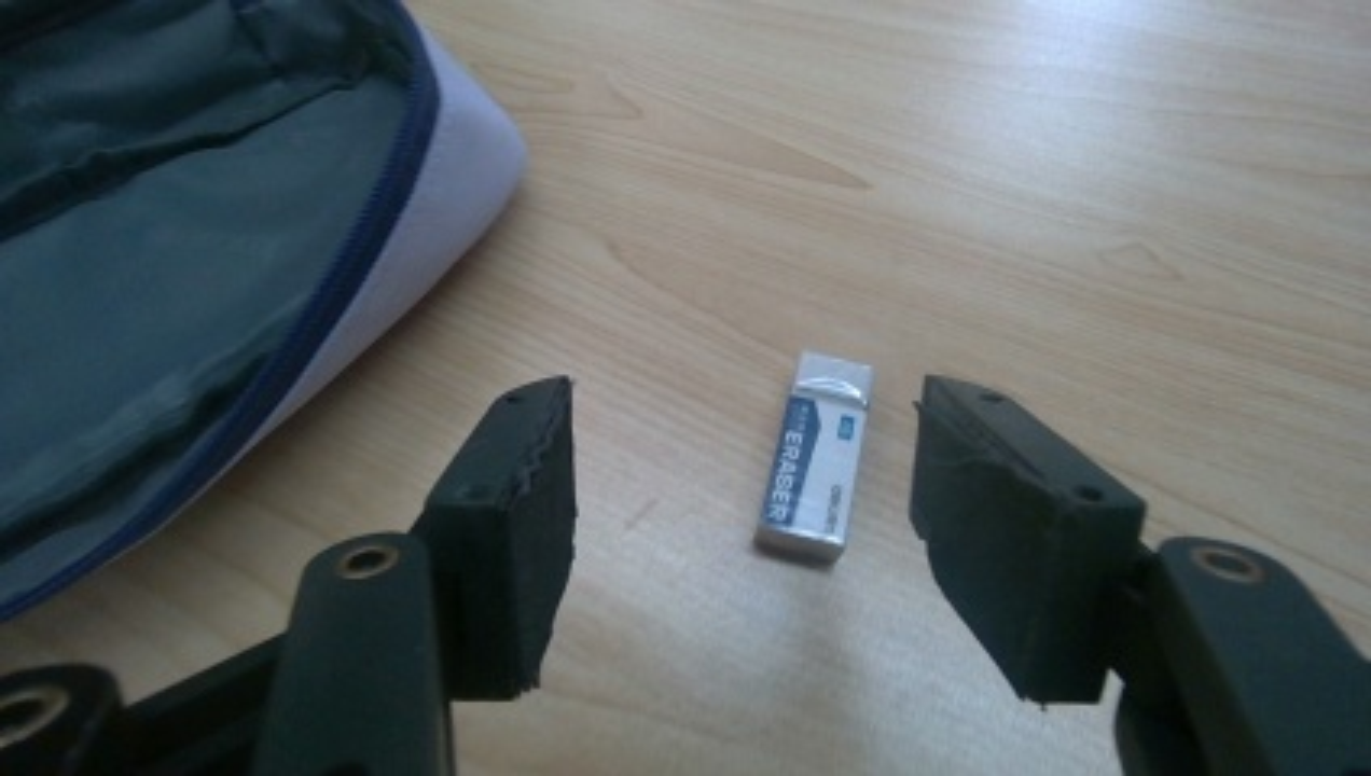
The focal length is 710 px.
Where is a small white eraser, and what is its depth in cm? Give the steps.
Pixel: (816, 454)
Edges: (796, 557), (840, 361)
Span in the image = sqrt((840 - 796)^2 + (557 - 361)^2) = 201 px
Real span: about 4.5 cm
Distance from the camera = focal length * real span / span in the image = 710 * 4.5 / 201 = 15.9 cm
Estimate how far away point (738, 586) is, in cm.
14.4
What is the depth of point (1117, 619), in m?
0.070
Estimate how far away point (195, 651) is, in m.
0.138
